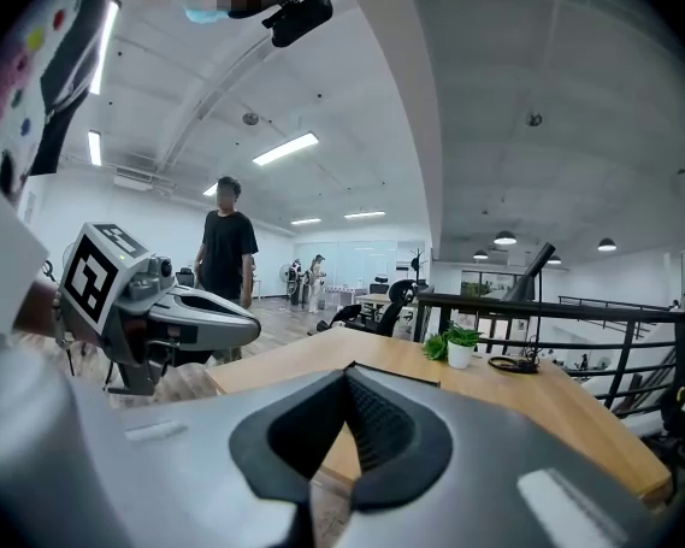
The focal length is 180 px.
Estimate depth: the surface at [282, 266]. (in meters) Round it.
approximately 6.19 meters
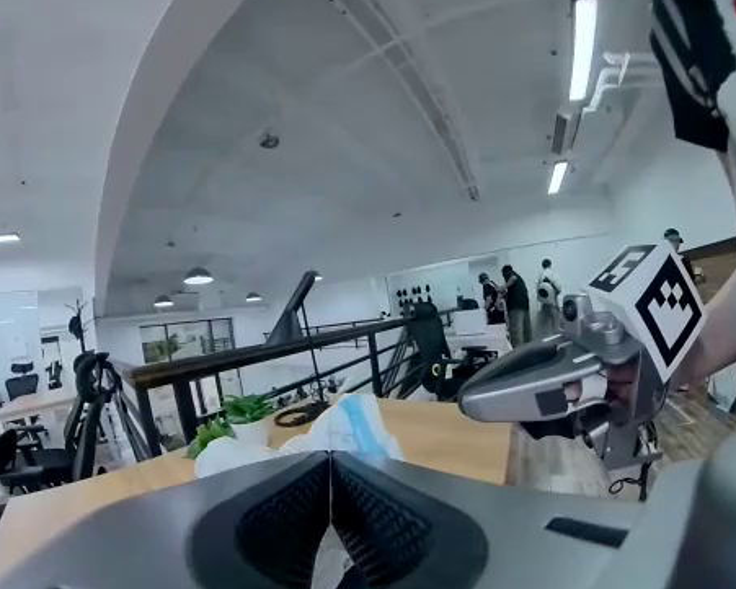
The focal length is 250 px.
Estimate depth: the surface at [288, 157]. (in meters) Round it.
approximately 3.37 meters
